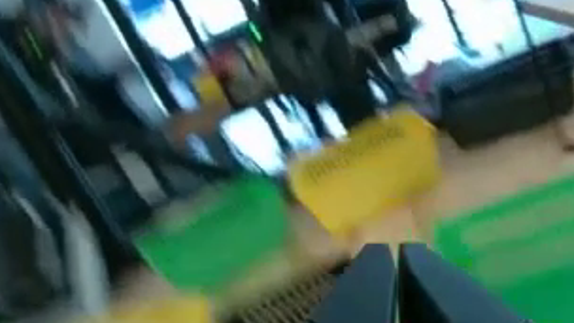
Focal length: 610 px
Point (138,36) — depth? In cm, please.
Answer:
212.9 centimetres.
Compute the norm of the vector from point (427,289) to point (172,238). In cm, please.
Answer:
61.7 centimetres.
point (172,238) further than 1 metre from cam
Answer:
No.
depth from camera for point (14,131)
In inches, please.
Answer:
31.1 inches.
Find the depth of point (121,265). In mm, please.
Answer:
837 millimetres.
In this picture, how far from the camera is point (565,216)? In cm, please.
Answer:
40.2 centimetres.
